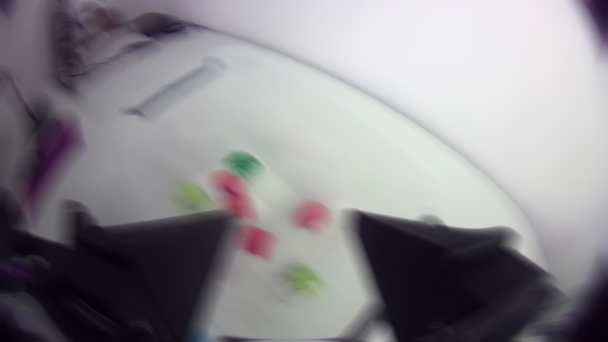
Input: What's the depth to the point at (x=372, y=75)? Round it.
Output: 17 in
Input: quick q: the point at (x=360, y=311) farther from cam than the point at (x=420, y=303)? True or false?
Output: true
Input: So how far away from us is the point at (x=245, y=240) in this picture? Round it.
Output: 10 in
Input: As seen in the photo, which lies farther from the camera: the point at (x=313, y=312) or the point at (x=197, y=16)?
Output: the point at (x=197, y=16)
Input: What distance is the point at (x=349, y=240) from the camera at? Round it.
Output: 11 in
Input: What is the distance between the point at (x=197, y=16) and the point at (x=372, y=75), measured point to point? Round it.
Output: 27 in
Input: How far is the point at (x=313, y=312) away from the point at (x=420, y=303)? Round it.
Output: 10 in
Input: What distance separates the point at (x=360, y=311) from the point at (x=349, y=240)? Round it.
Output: 4 in
